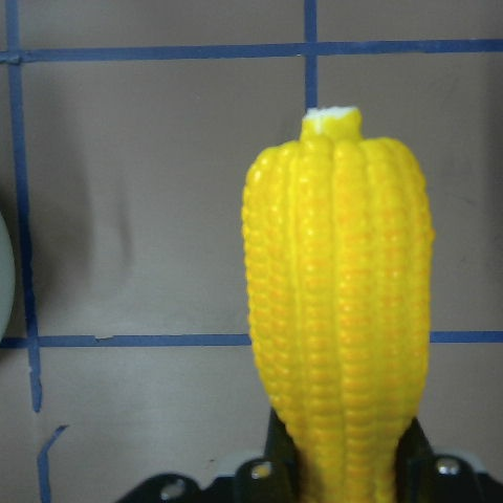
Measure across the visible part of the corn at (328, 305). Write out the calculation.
Real size ≈ 4.9 cm
Endpoints: (248, 305), (429, 305)
Size in the image = 429 - 248 = 181 px
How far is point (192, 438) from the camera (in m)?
0.43
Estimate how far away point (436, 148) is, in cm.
39.3
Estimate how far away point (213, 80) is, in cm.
39.1
